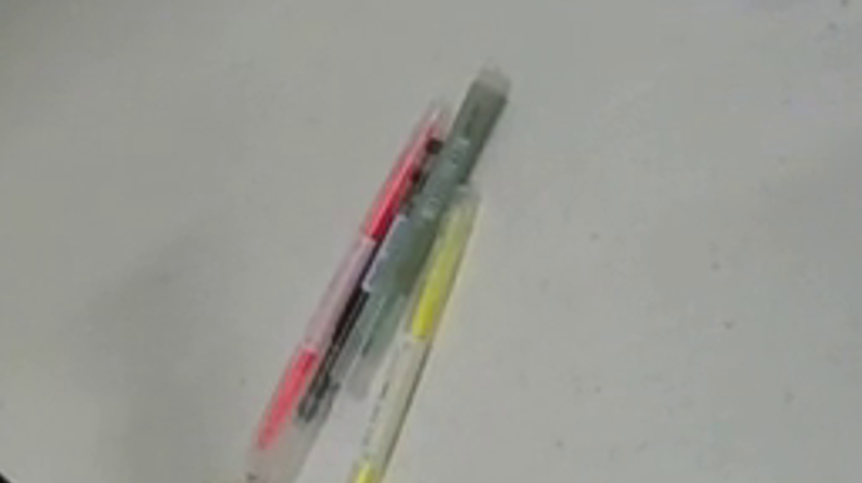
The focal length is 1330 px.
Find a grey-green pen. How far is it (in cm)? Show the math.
Location: (407, 246)
Edge pixels: (348, 373), (494, 75)
Apparent size = sqrt((494 - 348)**2 + (373 - 75)**2) = 332 px
Actual size ~ 11.4 cm
Depth = focal length * actual size / apparent size = 1330 * 11.4 / 332 = 45.7 cm
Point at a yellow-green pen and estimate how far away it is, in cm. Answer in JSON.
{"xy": [424, 327], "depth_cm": 45.0}
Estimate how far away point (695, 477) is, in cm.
36.5
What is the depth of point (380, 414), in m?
0.46
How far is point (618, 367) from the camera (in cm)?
39.0
